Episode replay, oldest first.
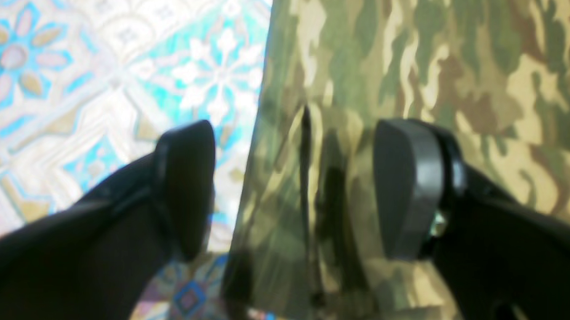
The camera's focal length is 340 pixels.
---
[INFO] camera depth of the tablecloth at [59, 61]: 219 mm
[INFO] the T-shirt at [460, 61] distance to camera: 210 mm
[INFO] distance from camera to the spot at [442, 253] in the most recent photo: 83 mm
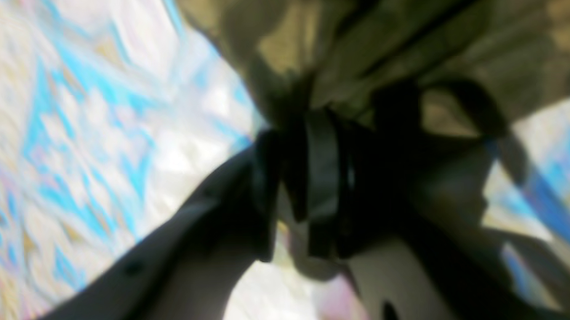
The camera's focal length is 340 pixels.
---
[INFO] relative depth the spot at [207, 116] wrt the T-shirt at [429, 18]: 30 mm
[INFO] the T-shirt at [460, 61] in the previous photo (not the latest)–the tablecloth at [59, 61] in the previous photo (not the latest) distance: 255 mm
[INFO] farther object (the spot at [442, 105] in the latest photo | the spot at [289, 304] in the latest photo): the spot at [289, 304] in the latest photo
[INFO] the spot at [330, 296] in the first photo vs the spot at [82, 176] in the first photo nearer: the spot at [330, 296] in the first photo
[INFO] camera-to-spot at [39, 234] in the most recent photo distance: 169 mm
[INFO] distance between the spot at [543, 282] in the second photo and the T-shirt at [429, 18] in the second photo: 77 mm
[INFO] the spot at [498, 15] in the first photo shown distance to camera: 222 mm
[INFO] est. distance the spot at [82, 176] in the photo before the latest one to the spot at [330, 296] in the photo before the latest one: 150 mm
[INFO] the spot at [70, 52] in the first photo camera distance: 221 mm
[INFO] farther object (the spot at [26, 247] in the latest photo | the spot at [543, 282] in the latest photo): the spot at [26, 247] in the latest photo
